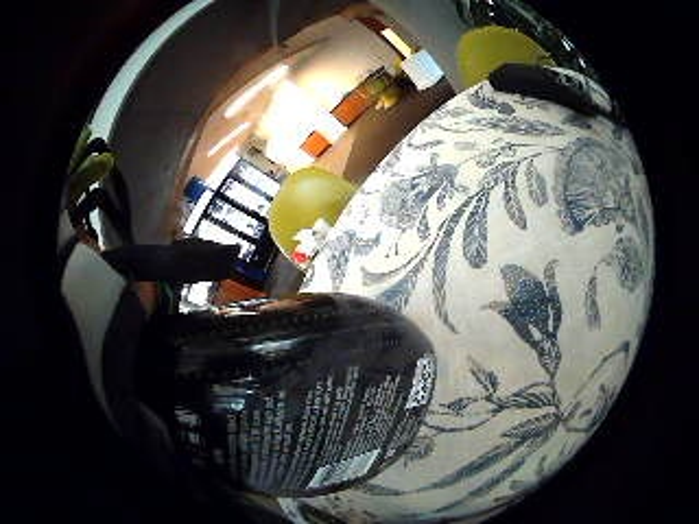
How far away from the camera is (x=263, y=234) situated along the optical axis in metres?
2.565
